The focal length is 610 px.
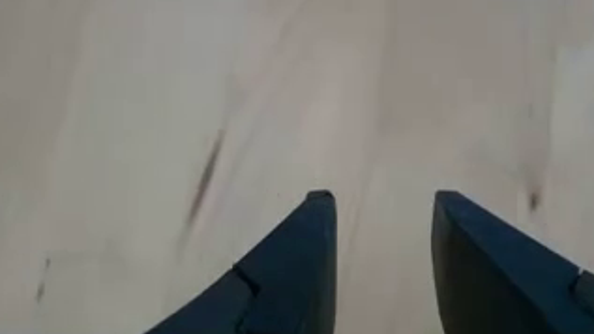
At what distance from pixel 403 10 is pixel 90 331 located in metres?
0.122

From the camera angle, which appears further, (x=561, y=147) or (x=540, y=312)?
(x=561, y=147)

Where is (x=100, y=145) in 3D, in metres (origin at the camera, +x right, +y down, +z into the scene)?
(-0.055, -0.006, 0.172)

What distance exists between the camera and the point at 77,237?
16.7 cm

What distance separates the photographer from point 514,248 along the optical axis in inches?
3.22

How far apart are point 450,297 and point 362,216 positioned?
0.080 m

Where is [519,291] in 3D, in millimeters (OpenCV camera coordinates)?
(25, 14, 68)

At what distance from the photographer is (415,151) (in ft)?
0.542

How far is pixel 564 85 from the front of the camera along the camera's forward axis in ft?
0.543

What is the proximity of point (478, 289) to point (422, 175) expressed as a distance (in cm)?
9.1

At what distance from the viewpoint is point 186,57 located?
6.93 inches

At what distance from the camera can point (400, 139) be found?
0.545ft

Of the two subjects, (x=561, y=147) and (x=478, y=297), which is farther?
(x=561, y=147)

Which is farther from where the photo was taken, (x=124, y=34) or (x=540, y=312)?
(x=124, y=34)

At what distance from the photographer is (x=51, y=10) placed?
0.183m

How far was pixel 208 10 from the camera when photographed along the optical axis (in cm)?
17.9

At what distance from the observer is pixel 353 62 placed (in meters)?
0.172

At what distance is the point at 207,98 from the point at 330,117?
36 millimetres

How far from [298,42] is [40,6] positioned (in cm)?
8.0

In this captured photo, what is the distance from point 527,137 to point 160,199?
0.101 m

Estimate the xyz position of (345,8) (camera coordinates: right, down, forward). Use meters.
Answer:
(0.014, -0.047, 0.175)
